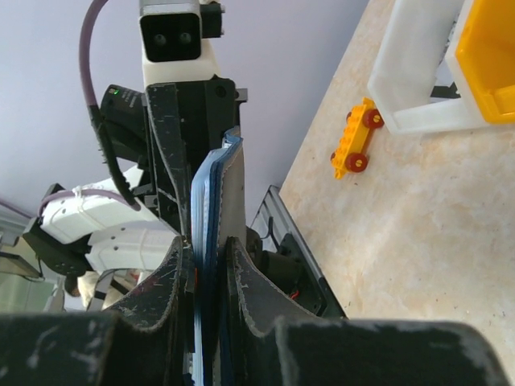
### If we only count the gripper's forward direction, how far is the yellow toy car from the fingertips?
27.4 centimeters

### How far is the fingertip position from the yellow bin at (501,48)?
28.4 centimeters

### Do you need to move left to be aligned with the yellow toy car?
nope

